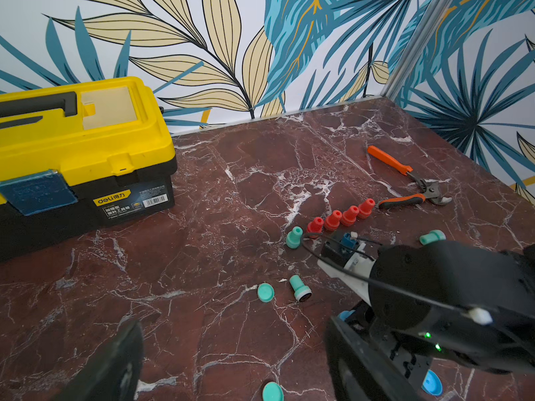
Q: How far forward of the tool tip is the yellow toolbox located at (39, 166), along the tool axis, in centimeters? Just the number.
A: 20.1
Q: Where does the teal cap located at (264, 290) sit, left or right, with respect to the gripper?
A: right
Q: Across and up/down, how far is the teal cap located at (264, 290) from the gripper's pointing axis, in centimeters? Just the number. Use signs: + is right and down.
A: (4.9, 19.9)
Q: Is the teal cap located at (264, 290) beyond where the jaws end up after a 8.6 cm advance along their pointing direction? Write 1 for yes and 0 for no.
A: 1
